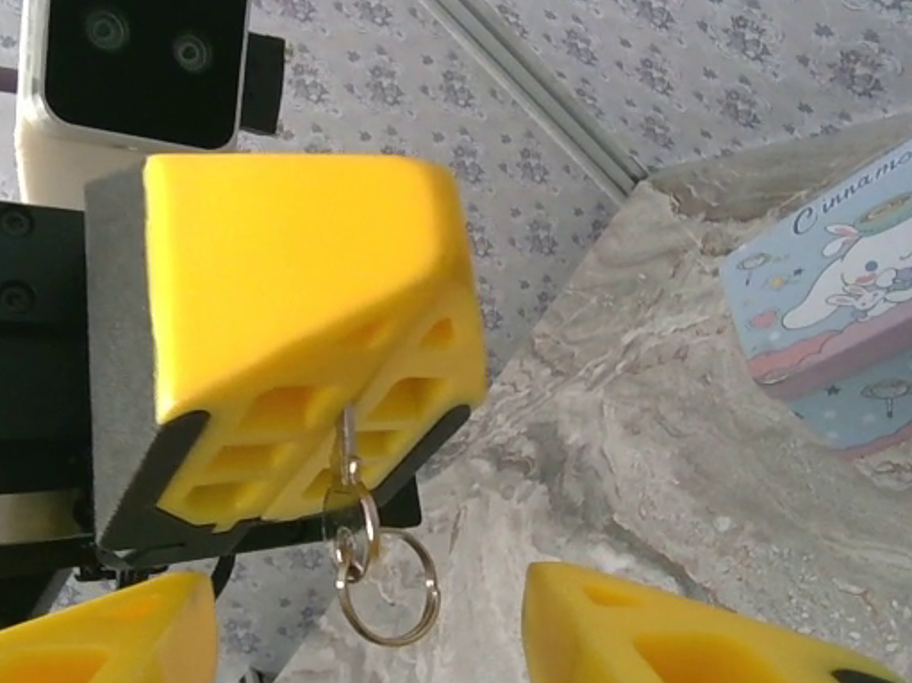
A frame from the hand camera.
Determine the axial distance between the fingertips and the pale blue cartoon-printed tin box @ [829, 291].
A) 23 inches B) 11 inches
B) 11 inches

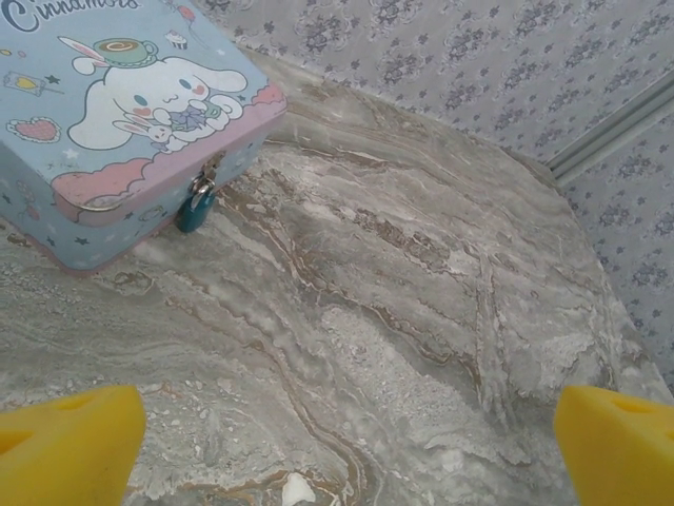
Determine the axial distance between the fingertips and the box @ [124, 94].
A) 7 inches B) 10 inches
A) 7 inches

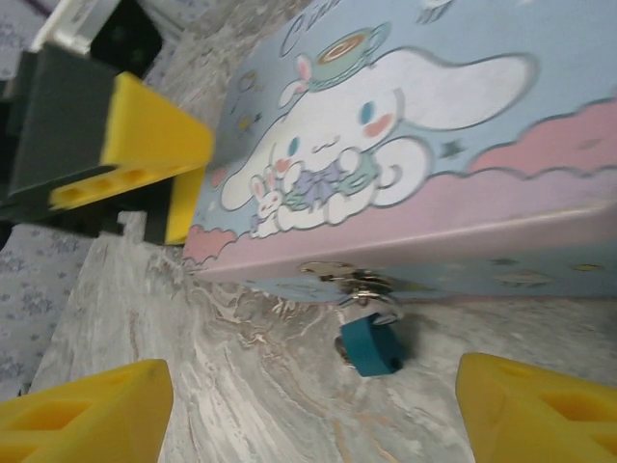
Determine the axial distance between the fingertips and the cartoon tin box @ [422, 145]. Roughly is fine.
1 inch

